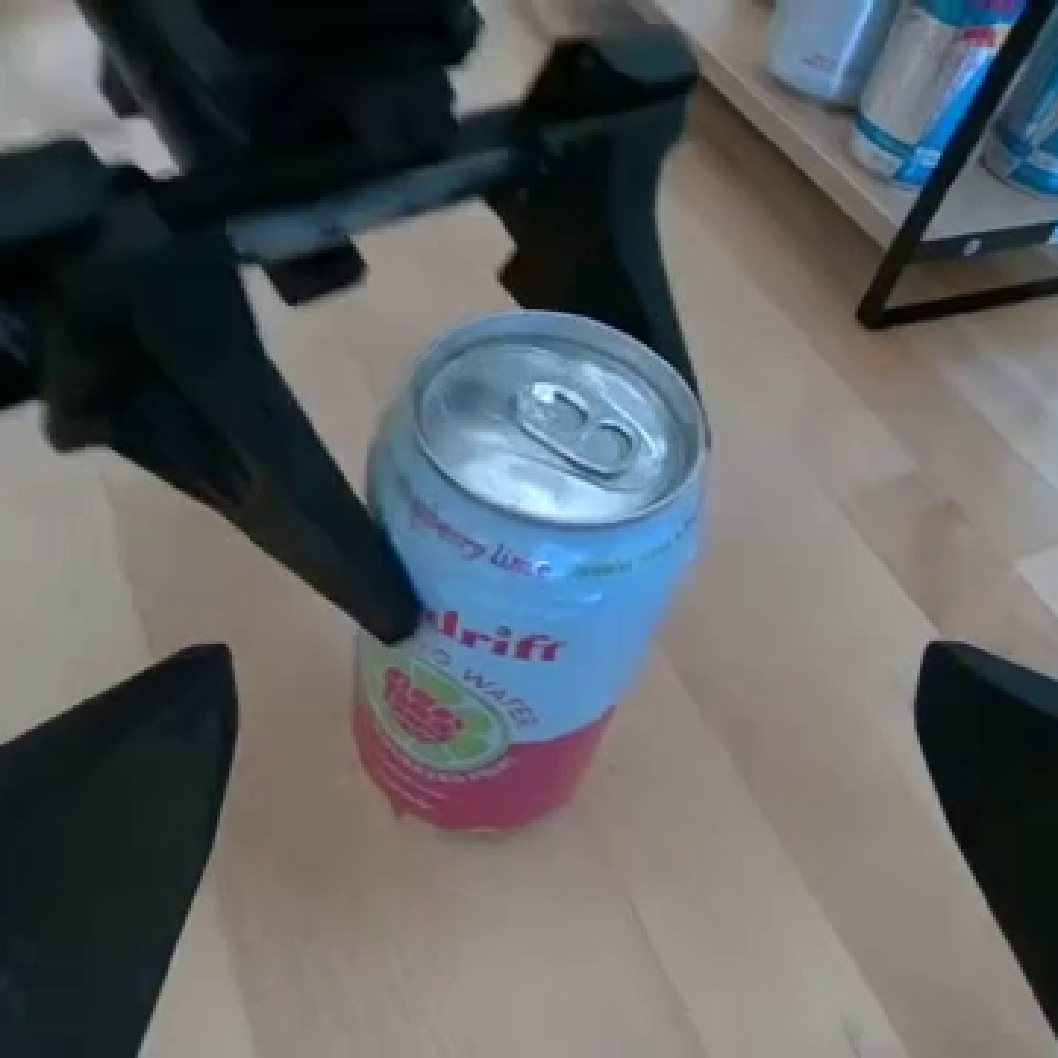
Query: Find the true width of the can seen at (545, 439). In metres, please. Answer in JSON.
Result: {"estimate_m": 0.050}
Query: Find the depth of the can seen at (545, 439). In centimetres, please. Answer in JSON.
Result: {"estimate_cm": 17.2}
